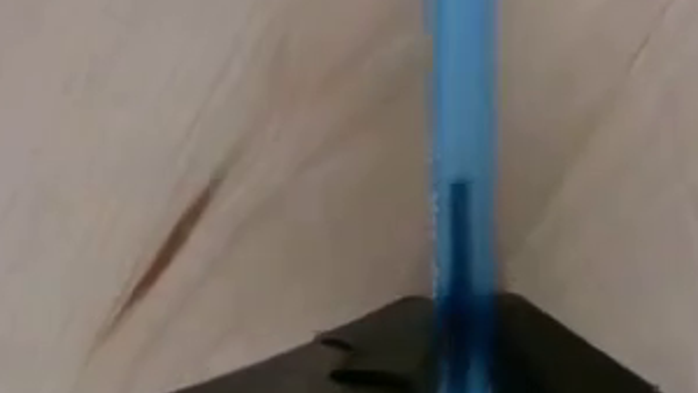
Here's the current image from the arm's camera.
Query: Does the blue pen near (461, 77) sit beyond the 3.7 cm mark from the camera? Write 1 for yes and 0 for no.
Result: 1
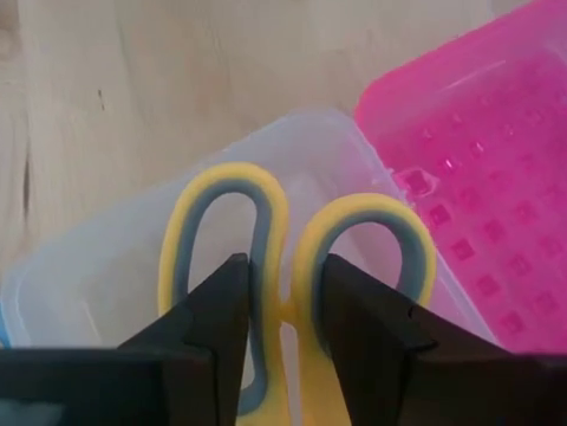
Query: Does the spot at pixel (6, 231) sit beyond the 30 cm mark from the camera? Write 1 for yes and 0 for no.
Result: 0
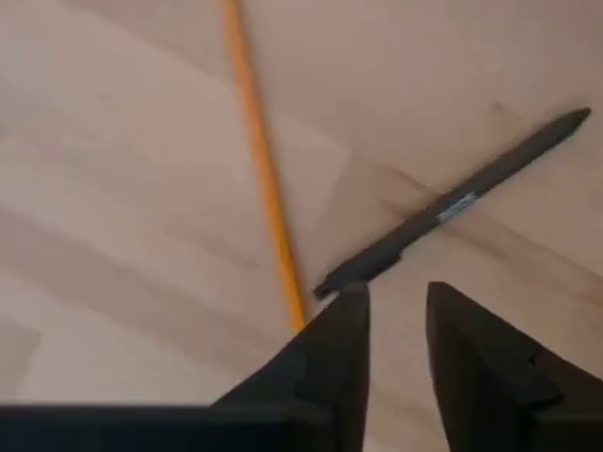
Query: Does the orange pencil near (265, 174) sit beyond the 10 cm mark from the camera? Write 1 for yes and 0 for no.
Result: 1
